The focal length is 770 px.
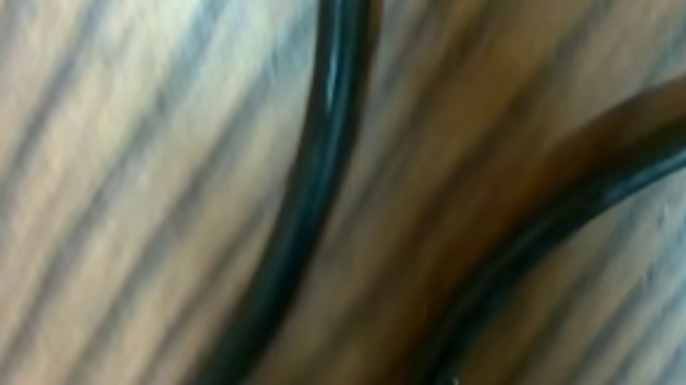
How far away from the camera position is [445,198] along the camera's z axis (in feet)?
0.276

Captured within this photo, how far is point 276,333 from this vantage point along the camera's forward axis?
94 mm

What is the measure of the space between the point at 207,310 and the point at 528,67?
0.048 m

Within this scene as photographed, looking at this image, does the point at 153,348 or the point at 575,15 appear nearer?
the point at 575,15

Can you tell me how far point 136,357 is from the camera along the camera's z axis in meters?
0.099

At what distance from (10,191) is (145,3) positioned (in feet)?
0.096

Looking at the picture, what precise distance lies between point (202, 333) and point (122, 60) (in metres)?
0.034

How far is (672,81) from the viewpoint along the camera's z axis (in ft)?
0.246

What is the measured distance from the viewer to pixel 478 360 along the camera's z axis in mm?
90

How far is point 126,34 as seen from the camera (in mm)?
86

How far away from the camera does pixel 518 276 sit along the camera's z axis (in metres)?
0.085

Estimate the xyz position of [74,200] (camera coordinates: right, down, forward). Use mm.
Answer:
(-31, 1, 94)

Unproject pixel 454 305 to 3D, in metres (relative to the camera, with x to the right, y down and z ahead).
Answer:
(0.013, 0.013, 0.088)

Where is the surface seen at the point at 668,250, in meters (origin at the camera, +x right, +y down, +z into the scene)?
(0.035, 0.006, 0.081)

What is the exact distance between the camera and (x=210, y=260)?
0.093 m

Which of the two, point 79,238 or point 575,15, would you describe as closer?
point 575,15

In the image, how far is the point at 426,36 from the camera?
7.9 cm

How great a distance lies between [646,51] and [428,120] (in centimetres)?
2.3

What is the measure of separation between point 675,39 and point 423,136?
0.090 feet
